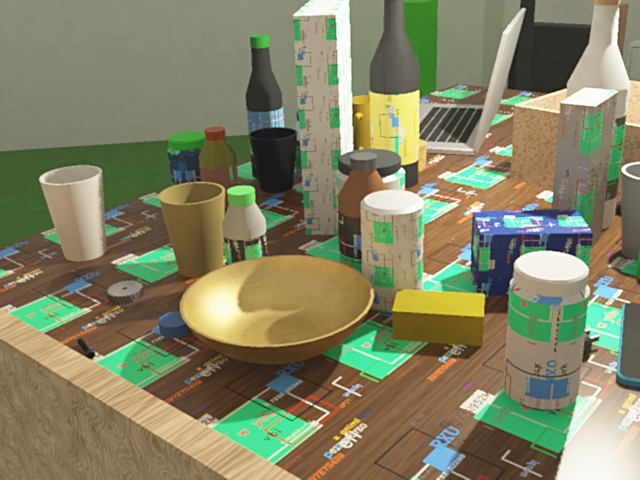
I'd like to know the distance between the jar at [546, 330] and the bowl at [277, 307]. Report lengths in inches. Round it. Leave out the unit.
12
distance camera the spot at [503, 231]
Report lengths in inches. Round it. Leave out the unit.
31
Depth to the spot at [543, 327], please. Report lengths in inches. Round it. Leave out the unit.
23
